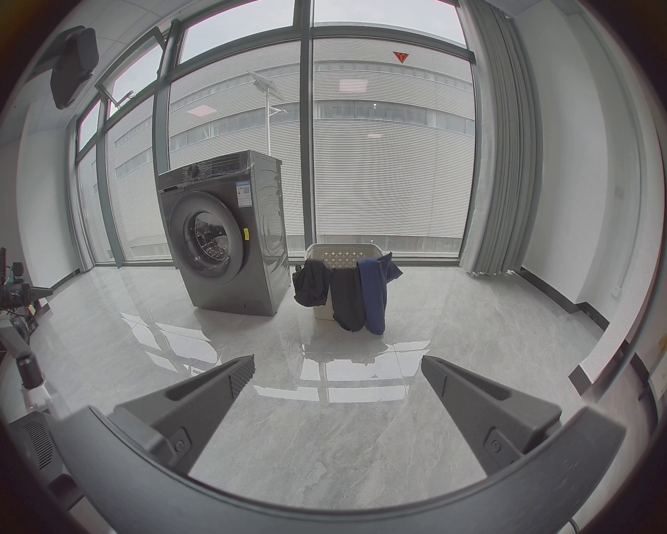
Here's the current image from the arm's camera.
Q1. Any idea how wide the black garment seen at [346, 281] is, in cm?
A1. 13.7 centimeters

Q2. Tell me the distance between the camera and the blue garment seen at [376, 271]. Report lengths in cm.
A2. 75.9 centimeters

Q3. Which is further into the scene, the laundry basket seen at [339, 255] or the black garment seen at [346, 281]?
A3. the laundry basket

